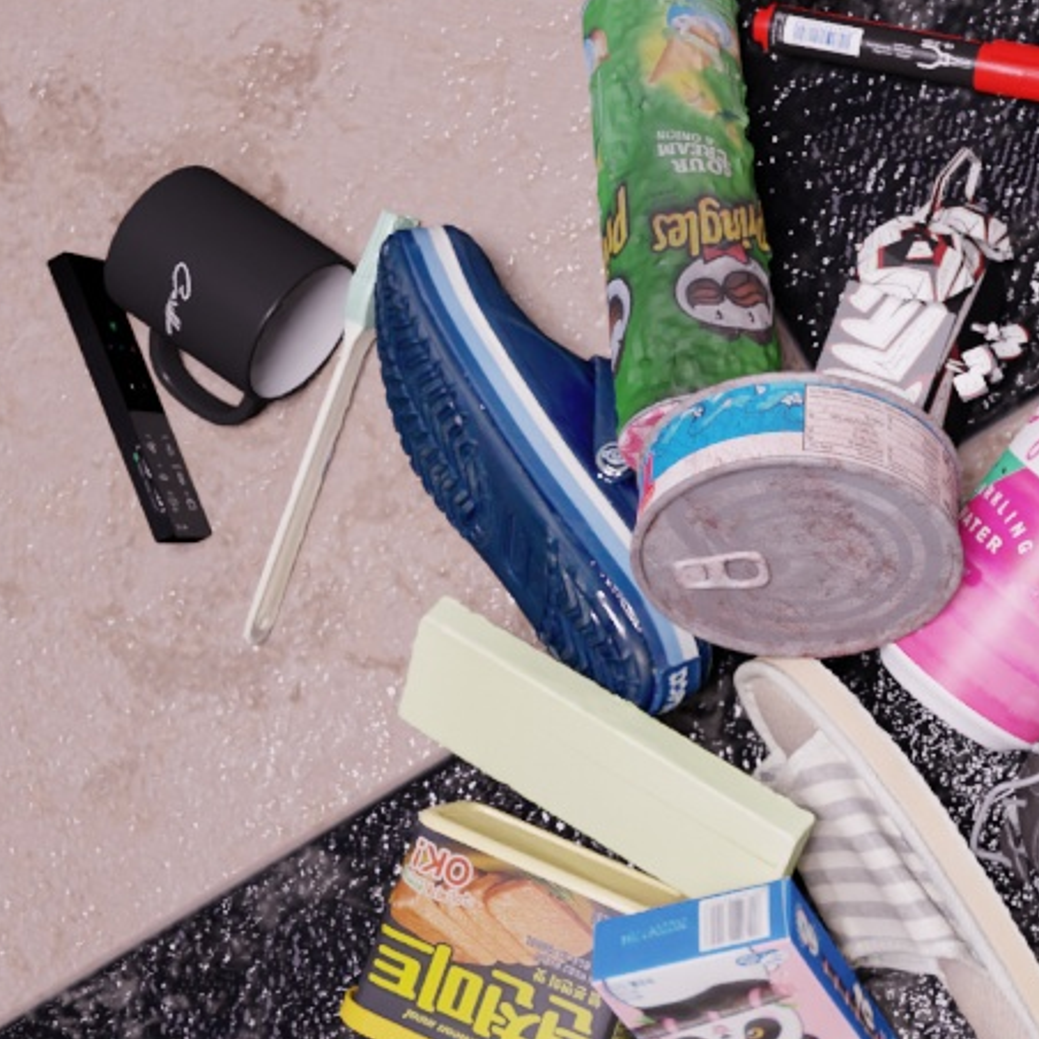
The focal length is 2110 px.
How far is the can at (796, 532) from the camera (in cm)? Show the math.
Opposite edges: (631, 546), (962, 546)
Real span ≈ 13.1 cm
Apparent span = 962 - 631 = 331 px
Depth = focal length × real span / apparent span = 2110 × 13.1 / 331 = 83.5 cm
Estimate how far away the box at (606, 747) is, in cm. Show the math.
Opposite edges: (412, 647), (789, 872)
Real span ≈ 18.9 cm
Apparent span = √((789 - 412)² + (872 - 647)²) = 439 px
Depth = focal length × real span / apparent span = 2110 × 18.9 / 439 = 90.8 cm
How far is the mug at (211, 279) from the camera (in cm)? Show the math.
Opposite edges: (117, 225), (325, 363)
Real span ≈ 11.7 cm
Apparent span = √((325 - 117)² + (363 - 225)²) = 250 px
Depth = focal length × real span / apparent span = 2110 × 11.7 / 250 = 98.7 cm
